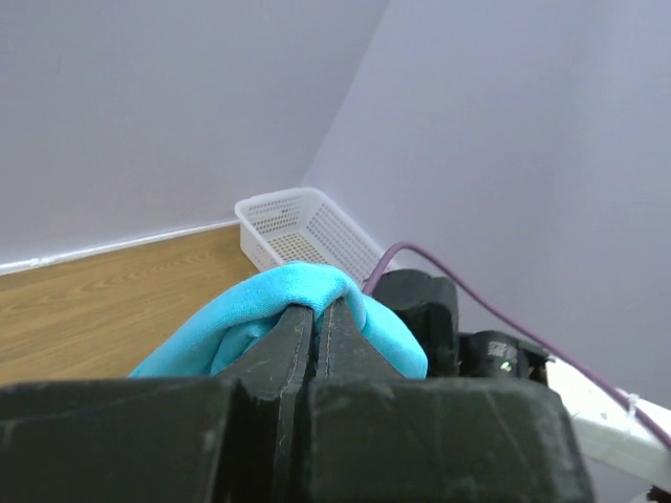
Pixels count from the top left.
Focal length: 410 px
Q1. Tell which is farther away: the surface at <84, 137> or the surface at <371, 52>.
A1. The surface at <371, 52> is further away.

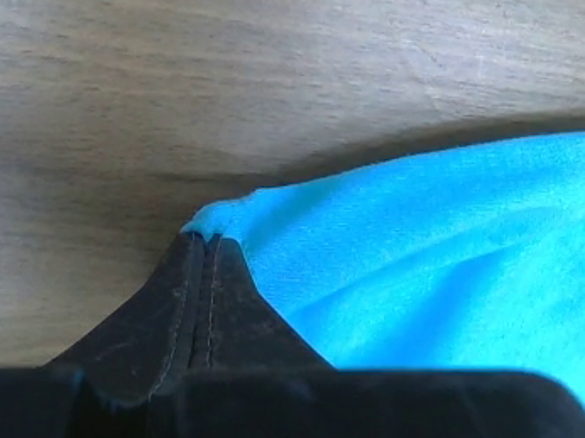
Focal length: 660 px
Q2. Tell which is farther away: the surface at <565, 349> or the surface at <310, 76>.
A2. The surface at <565, 349> is further away.

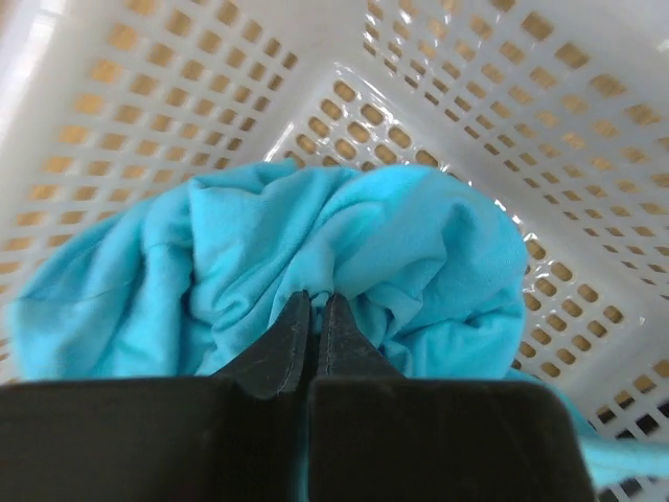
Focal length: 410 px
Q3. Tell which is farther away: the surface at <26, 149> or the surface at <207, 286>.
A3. The surface at <207, 286> is further away.

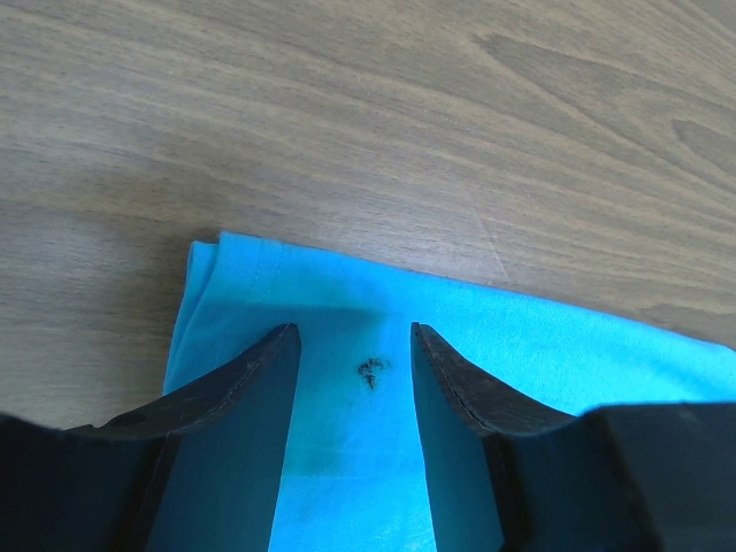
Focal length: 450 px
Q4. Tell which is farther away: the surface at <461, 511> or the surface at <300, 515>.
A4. The surface at <300, 515> is further away.

